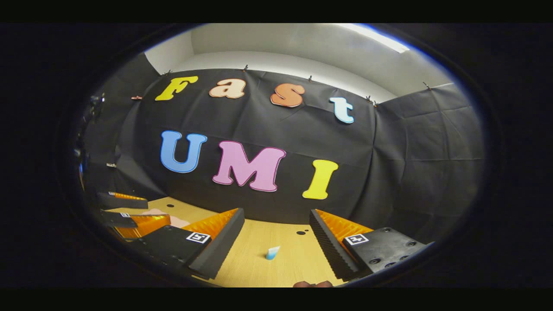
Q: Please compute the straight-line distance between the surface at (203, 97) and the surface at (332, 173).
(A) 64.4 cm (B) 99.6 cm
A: B
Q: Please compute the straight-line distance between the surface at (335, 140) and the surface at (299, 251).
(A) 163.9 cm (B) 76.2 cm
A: B
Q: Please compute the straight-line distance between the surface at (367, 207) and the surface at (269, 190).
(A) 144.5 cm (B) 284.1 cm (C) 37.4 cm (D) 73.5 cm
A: D
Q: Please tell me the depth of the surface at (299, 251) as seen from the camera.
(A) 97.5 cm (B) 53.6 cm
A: B
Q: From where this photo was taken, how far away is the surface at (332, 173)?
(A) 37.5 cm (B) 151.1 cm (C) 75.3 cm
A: C
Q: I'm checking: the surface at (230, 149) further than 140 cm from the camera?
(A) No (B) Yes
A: A
